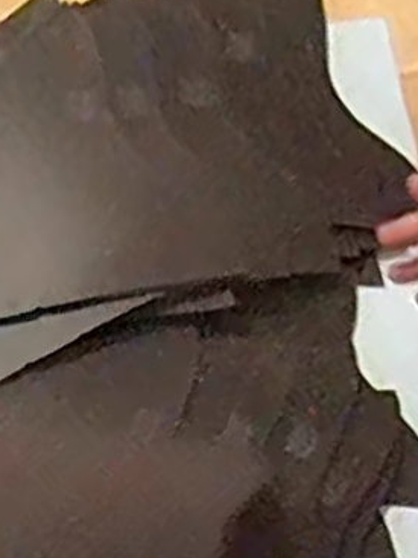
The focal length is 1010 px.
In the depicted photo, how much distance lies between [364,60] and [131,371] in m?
0.310

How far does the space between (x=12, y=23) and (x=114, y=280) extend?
219 millimetres

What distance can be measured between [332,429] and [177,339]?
12.4cm

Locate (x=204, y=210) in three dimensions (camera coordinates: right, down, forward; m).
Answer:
(-0.004, -0.047, 0.735)

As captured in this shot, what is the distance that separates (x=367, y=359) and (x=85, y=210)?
22.6 cm

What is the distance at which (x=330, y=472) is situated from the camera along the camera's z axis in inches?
27.27

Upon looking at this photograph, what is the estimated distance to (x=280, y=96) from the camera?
0.786 meters

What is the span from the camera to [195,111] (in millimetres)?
749

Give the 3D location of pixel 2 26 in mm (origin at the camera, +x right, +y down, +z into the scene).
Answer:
(-156, -187, 784)

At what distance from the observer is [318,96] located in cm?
80.6

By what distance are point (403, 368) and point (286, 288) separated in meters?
0.101

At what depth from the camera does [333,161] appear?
2.570ft

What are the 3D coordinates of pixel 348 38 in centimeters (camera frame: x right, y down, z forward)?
(10.5, -18.0, 82.4)

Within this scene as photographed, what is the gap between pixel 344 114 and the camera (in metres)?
0.812

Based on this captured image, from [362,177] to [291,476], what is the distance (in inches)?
9.36

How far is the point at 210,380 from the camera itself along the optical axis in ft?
2.270

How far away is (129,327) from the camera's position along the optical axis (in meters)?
0.696

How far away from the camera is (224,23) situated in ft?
2.585
